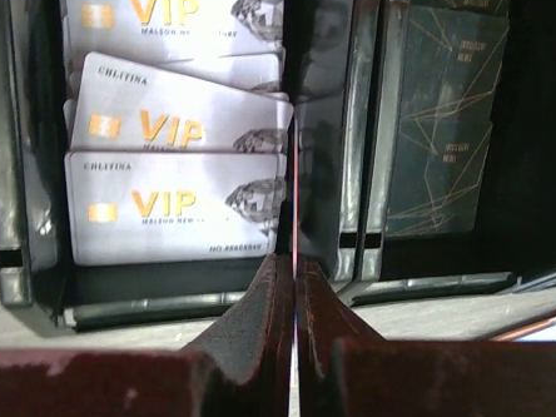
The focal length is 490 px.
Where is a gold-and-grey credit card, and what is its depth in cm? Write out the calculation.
Pixel: (142, 207)
Endpoints: (69, 208), (279, 208)
Size in the image = 279 - 69 = 210 px
Real size ≈ 9.0 cm
Distance = focal length · real size / size in the image = 490 · 9.0 / 210 = 21.0 cm
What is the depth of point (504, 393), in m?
0.031
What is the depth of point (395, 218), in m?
0.266
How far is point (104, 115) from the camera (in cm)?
19.3
